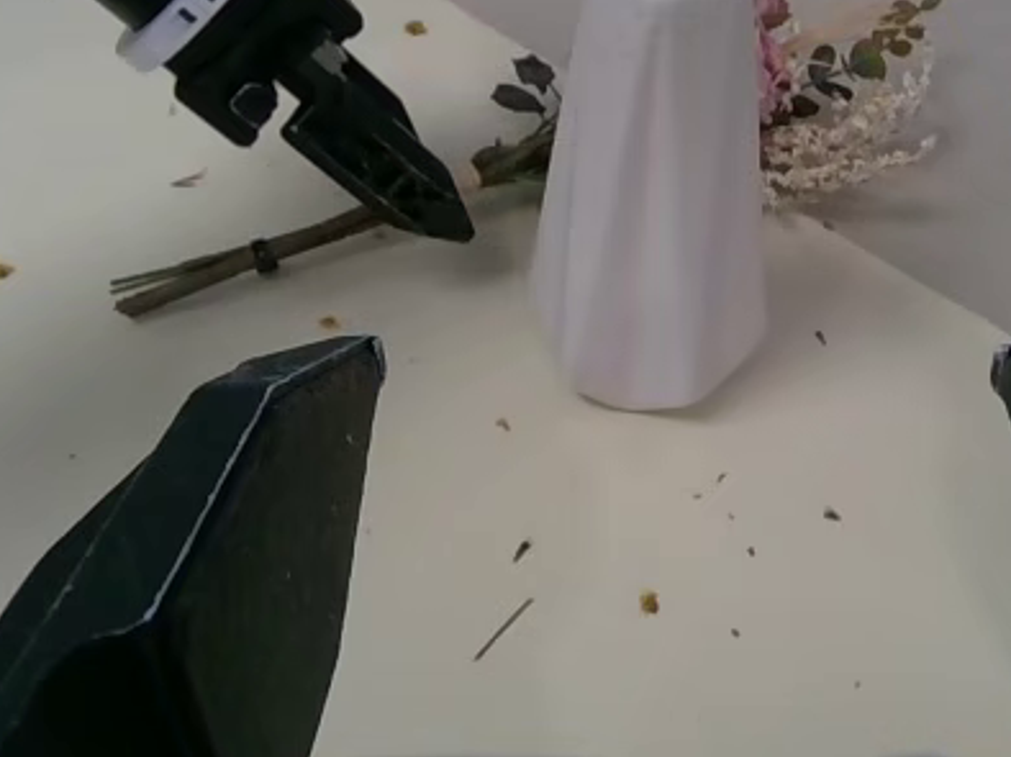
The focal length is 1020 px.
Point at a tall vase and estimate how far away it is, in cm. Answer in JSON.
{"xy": [650, 288], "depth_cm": 30.5}
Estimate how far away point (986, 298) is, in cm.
39.2
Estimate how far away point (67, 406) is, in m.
0.332
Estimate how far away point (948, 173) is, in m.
0.445
